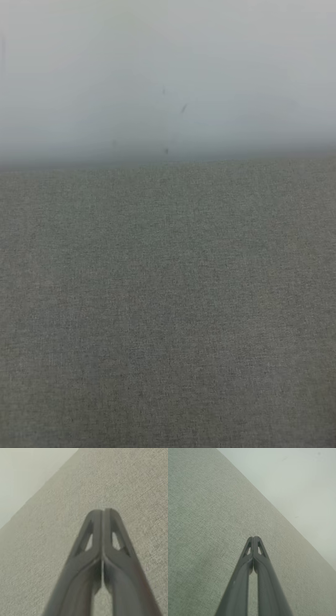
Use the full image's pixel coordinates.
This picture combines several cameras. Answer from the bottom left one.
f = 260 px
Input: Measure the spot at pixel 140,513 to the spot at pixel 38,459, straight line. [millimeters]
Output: ~448 millimeters
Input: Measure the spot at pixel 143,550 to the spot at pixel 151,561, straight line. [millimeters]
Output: ~14 millimeters
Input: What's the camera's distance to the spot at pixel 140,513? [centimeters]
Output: ~23.8 centimeters
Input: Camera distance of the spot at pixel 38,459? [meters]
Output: ~0.625 meters
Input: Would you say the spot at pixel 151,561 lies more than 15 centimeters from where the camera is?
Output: yes
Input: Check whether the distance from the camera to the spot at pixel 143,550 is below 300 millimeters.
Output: yes
